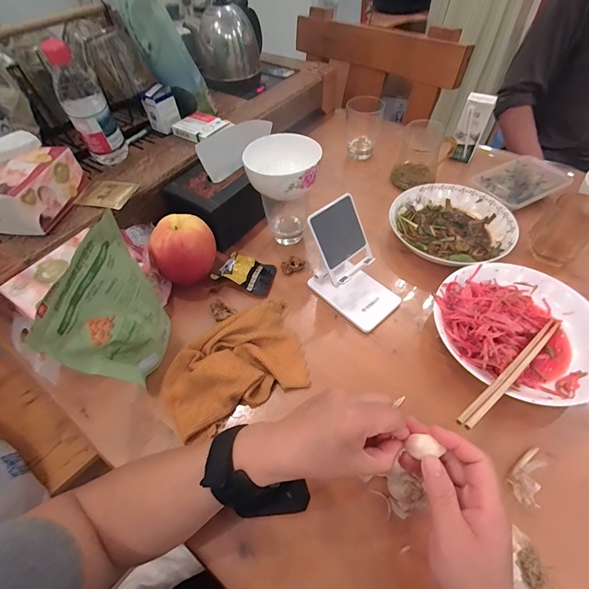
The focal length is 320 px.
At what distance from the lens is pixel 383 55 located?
2.536 feet

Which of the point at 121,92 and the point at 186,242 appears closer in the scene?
the point at 186,242

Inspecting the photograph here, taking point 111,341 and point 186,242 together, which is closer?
point 111,341

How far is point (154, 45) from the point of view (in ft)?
1.747

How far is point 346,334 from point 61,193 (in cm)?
45.2

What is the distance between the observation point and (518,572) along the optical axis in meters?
0.267

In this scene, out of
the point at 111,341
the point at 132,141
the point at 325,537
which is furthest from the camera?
the point at 132,141

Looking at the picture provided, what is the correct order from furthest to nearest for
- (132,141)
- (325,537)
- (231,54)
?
(231,54), (132,141), (325,537)

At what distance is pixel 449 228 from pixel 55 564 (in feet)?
2.019

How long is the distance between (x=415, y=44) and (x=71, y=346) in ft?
2.816

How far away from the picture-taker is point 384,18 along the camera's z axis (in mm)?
1449

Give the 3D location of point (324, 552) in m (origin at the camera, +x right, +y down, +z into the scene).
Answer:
(0.029, 0.247, 0.308)

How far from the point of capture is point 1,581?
0.653 feet

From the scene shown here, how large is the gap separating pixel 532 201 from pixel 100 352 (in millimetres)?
693

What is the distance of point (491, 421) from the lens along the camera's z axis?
1.239ft

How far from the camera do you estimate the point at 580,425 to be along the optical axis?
0.365m

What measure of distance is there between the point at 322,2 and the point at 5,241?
4.767 feet

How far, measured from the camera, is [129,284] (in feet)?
1.218

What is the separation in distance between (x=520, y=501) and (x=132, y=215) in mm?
620

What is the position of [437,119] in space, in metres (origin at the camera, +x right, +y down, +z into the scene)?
(0.718, -0.878, 1.614)

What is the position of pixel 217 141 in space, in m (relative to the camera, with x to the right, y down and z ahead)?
(-0.126, -0.249, 0.526)

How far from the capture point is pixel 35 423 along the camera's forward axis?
683 millimetres
